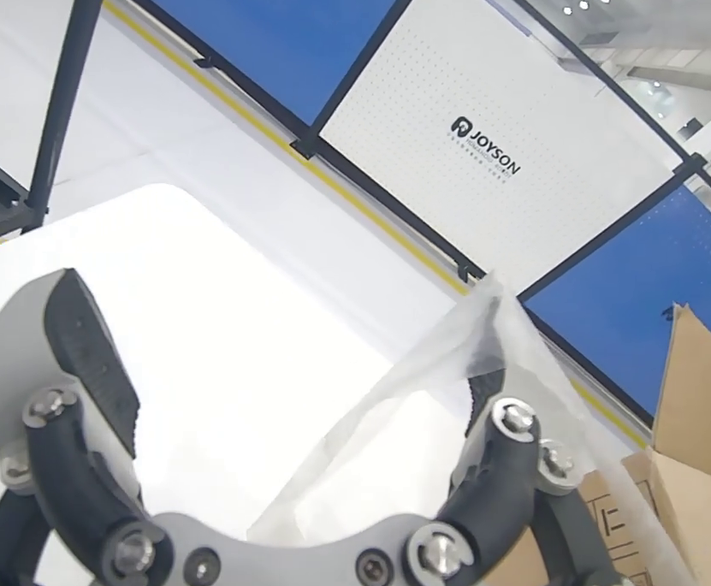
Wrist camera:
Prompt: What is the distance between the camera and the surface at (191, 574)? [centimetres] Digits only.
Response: 6.0

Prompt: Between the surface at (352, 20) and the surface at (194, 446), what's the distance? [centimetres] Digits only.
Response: 213.4

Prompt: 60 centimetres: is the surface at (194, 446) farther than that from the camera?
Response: Nope.

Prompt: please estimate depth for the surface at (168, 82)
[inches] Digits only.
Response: 70.7

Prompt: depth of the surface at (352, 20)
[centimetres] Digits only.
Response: 187.5

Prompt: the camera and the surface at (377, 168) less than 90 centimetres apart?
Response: Nope.

